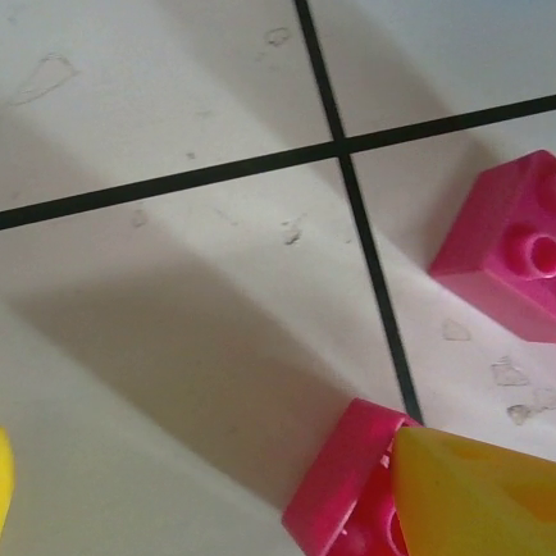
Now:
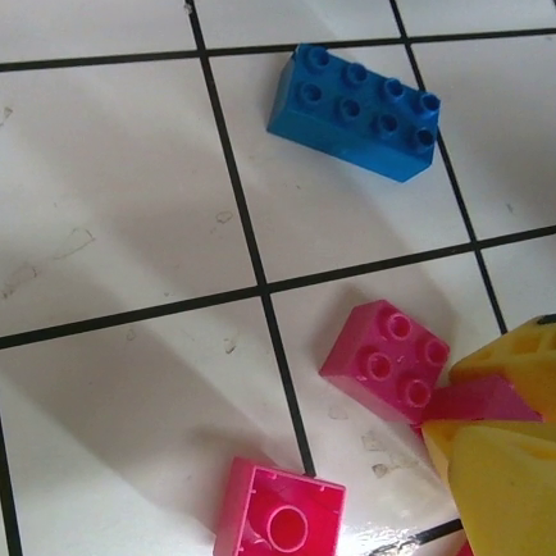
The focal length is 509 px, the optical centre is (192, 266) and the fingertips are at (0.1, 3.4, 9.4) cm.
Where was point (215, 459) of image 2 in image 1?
[283, 400]
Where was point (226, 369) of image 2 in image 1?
[286, 268]
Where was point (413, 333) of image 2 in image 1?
out of view
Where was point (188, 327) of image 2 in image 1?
[227, 205]
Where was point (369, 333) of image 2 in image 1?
[521, 205]
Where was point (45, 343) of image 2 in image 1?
[7, 234]
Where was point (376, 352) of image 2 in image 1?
[536, 234]
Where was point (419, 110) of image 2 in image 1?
out of view
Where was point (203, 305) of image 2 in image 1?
[248, 172]
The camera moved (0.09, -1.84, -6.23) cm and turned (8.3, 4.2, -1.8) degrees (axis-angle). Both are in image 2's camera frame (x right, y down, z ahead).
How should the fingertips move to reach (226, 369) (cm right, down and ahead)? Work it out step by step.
In image 1: (286, 268)
Lens distortion: small
Without the rotation = (286, 268) rotated by (-8.3, -4.2, 1.8) degrees = (247, 344)
Disparity in y = 344 − 369 = -25 px
Pixels from centre = 344 − 266 = 78 px
Depth = (focal length × move down − pixels from centre × move ahead) / disparity = (509 × (-1.84) − 78 × (-6.23)) / (-25) = (-936.56 − (-485.94)) / (-25) = -450.62 / (-25) = 18.0 cm
Right of the camera = (x − centre x) × depth / focal length = (226 − 192) × 18.0 / 509 = 1.2 cm
Down from the camera = (y − centre y) × depth / focal length = (369 − 266) × 18.0 / 509 = 3.6 cm
From the fingertips = (right, down, depth) − fingertips = (1.2, 3.6, 18.0) − (0.1, 3.4, 9.4) = (1.1, 0.2, 8.6) cm
Between the fingers? no
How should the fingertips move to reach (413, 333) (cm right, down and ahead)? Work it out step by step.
In image 1: out of view, so can't triangulate
Depth by eye ≈ 17.7 cm
Right of the camera = (x − centre x) × depth / focal length = (413 − 192) × 17.7 / 509 = 7.7 cm
Down from the camera = (y − centre y) × depth / focal length = (333 − 266) × 17.7 / 509 = 2.3 cm
From the fingertips = (right, down, depth) − fingertips = (7.7, 2.3, 17.7) − (0.1, 3.4, 9.4) = (7.6, -1.1, 8.3) cm
Between the fingers? no
